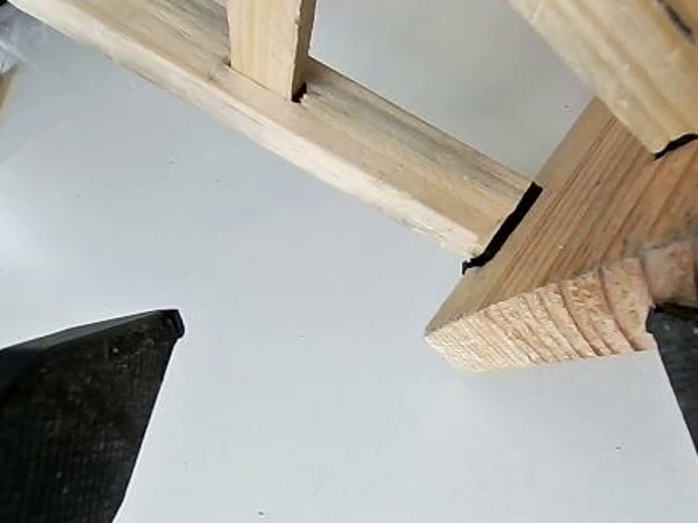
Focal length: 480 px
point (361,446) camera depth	20.1 cm.
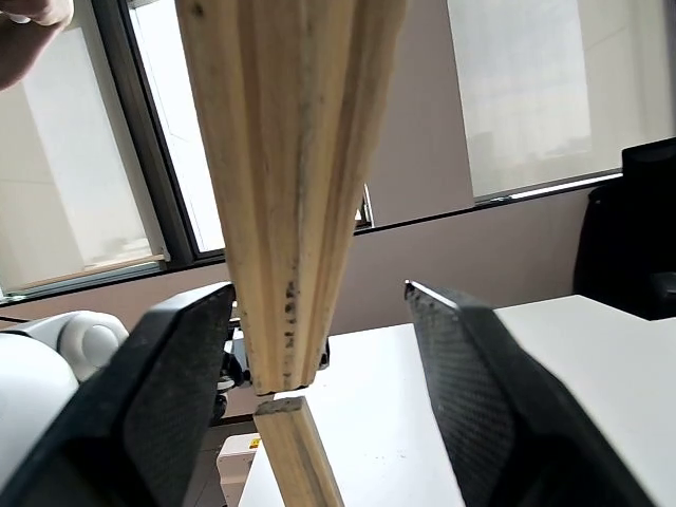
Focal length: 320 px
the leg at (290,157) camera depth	7.4 cm.
